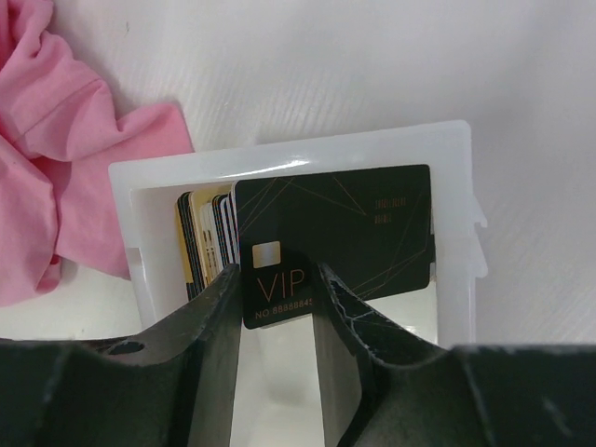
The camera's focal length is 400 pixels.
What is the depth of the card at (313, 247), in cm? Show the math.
Physical span ≈ 7.9 cm
Edge pixels: (239, 254), (432, 237)
Span in the image = √((432 - 239)² + (254 - 237)²) = 194 px
Depth = focal length · physical span / span in the image = 400 · 7.9 / 194 = 16.3 cm
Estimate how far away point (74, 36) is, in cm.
22.8
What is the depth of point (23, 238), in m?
0.252
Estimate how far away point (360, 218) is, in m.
0.154
